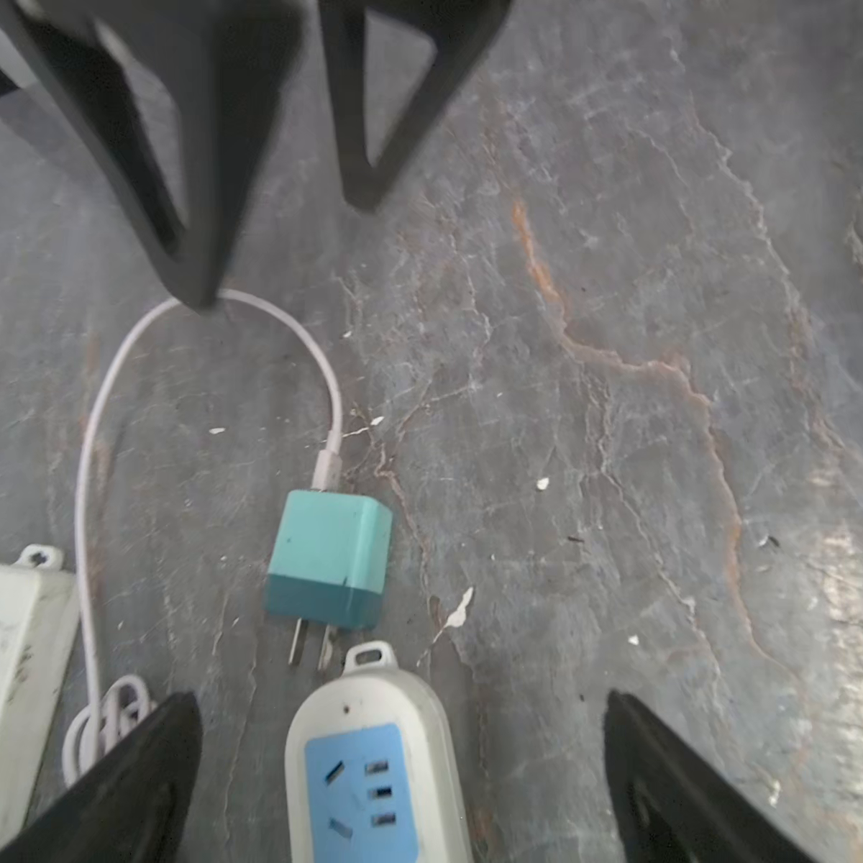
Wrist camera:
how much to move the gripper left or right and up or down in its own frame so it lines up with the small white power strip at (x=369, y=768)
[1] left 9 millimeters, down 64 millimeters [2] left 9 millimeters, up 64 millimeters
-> 1
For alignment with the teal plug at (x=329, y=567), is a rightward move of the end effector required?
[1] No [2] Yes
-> 1
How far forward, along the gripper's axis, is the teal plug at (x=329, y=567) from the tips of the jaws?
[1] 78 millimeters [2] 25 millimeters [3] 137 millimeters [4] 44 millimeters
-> 1
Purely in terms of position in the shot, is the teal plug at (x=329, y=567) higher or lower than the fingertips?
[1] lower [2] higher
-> 2
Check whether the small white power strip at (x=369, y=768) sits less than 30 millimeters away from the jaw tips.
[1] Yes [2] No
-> 2
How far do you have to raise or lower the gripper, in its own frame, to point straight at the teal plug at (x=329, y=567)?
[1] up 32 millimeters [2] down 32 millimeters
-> 2
